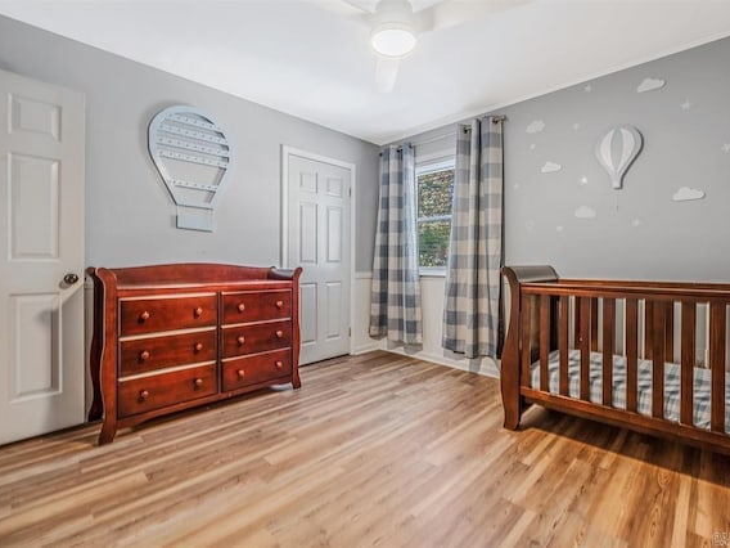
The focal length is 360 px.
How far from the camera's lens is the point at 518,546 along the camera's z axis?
117 centimetres

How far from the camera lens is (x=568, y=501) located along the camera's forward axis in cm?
138

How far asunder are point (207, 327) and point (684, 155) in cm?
305

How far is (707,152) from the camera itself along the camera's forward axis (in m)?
2.02

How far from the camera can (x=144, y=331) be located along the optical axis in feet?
6.65

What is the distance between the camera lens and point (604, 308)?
1757mm

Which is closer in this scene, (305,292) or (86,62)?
(86,62)

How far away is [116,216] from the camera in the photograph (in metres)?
2.31

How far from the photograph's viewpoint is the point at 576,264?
2528mm

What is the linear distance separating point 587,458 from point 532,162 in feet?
6.70

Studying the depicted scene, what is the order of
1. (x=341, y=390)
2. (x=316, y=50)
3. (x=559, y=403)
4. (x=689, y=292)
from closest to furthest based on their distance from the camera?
(x=689, y=292), (x=559, y=403), (x=316, y=50), (x=341, y=390)

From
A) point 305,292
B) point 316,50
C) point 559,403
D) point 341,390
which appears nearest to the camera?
point 559,403

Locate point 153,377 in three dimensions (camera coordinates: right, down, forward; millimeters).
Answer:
(-1164, 572, 2068)

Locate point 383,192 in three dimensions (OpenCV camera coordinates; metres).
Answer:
(0.20, -0.83, 3.68)

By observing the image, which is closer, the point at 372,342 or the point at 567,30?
the point at 567,30

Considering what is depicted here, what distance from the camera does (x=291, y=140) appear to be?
315cm

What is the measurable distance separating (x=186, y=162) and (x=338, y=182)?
1.35 metres

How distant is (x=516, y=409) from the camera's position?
6.54 ft

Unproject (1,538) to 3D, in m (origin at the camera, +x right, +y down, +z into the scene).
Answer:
(-1.21, 0.88, 1.27)

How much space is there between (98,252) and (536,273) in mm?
2675

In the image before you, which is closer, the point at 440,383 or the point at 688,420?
the point at 688,420

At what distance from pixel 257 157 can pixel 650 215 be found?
111 inches

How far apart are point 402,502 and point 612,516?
0.77 metres
